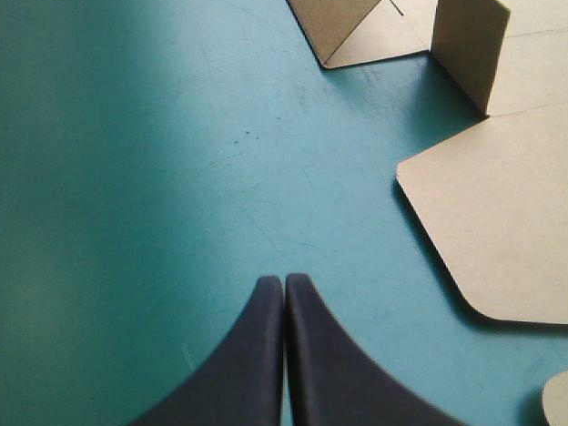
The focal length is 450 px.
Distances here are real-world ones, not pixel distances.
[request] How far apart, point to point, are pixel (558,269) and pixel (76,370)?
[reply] About 28.1 cm
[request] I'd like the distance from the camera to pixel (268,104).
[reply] About 37.4 cm
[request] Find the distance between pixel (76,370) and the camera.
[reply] About 24.3 cm
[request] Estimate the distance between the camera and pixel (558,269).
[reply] About 27.8 cm
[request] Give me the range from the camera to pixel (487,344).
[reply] About 25.3 cm
